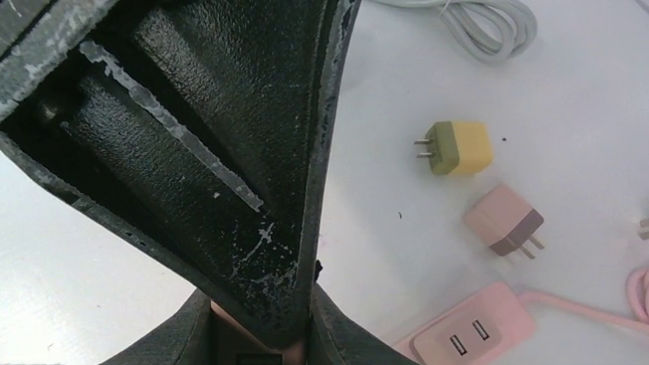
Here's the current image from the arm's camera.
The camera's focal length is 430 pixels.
Input: Were the yellow plug exchanged with an item placed at the very middle of the picture, in which direction, right or left, would the yellow plug be carried?
A) left
B) right
Output: A)
Input: If this photo were printed on thin paper and viewed from the front, which side would the pink power strip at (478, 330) be on, left or right?
A) left
B) right
Output: B)
Input: If the robot was trying to centre the pink power strip, did its aim overshoot to the left?
A) no
B) yes
Output: B)
Input: If y coordinates were measured upward from the bottom edge of the photo, which of the pink power strip or the yellow plug would have the smaller y?
A) the pink power strip
B) the yellow plug
Output: A)
